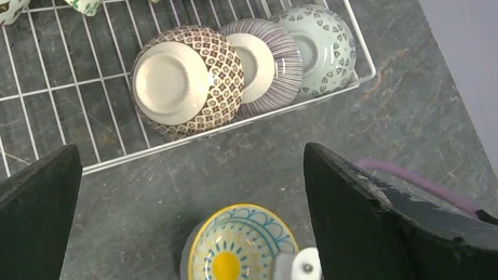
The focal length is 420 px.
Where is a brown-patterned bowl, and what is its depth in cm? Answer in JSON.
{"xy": [188, 70], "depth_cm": 35.9}
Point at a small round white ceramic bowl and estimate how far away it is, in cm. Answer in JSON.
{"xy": [229, 252], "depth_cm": 43.6}
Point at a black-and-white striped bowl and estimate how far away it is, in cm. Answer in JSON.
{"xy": [284, 88], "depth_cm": 41.9}
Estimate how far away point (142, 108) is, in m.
0.387
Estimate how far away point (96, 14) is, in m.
0.491
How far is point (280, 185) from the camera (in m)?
0.521
